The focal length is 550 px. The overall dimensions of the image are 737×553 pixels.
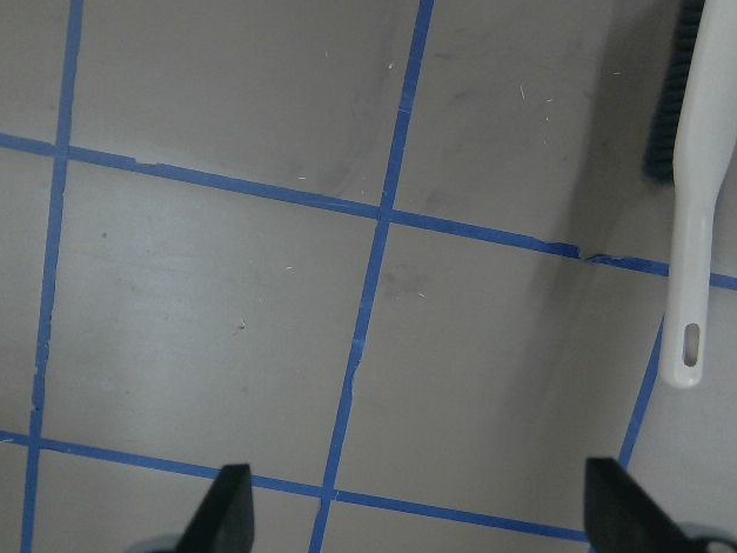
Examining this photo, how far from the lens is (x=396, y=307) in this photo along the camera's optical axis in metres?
0.429

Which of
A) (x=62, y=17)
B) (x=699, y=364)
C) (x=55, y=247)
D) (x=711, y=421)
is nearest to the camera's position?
(x=699, y=364)

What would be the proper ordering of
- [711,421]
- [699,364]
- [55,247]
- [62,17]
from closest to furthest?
[699,364], [62,17], [55,247], [711,421]

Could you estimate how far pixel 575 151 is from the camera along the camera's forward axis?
1.330 feet

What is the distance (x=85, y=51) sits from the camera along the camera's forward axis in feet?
1.283

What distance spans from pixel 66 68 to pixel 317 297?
0.245m

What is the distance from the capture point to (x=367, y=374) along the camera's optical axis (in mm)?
440

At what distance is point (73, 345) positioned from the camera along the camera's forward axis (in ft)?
1.427

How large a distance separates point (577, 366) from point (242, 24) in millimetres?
364

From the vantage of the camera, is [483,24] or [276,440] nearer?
[483,24]

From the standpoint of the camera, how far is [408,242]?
0.419 metres

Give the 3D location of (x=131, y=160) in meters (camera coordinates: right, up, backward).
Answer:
(-0.176, 0.086, -0.406)

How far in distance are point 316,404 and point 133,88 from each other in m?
0.276

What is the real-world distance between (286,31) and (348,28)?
0.145 ft

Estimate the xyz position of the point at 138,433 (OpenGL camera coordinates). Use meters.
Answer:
(-0.190, -0.129, -0.450)

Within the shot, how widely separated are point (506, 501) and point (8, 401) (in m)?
0.420

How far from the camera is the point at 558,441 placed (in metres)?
0.452

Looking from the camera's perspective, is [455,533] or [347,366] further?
[455,533]

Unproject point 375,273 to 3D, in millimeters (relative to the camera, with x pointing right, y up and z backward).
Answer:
(5, 2, -424)

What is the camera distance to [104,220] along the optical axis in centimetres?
41.5

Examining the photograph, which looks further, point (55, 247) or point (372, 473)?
point (372, 473)

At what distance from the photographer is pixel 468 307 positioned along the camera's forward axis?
16.89 inches

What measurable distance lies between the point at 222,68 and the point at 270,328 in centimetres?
19.7
